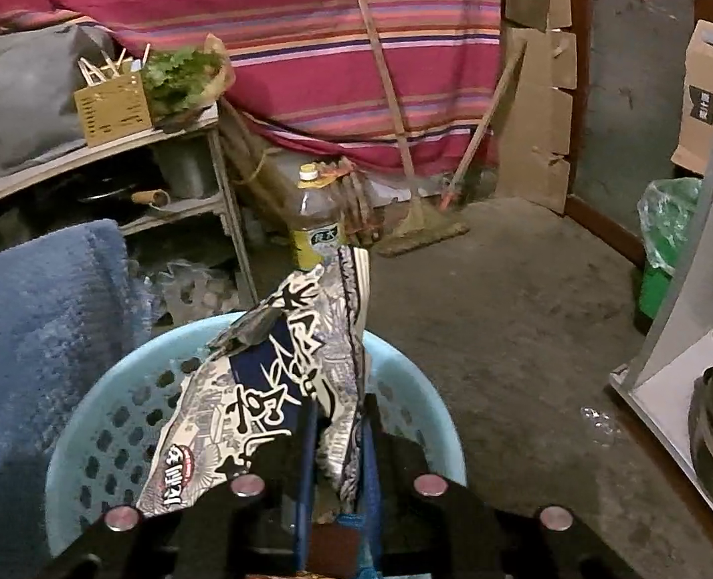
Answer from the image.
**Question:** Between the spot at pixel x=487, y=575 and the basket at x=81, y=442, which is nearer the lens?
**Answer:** The spot at pixel x=487, y=575.

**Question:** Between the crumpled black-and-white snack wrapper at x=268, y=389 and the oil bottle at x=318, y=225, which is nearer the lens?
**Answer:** The crumpled black-and-white snack wrapper.

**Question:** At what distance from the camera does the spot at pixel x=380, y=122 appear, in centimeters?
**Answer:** 125.0 cm.

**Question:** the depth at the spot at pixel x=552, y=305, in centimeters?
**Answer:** 104.9 cm.

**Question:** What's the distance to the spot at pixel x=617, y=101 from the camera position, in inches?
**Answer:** 40.4 in.

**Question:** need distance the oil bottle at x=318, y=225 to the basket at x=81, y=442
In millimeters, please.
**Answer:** 937 mm.

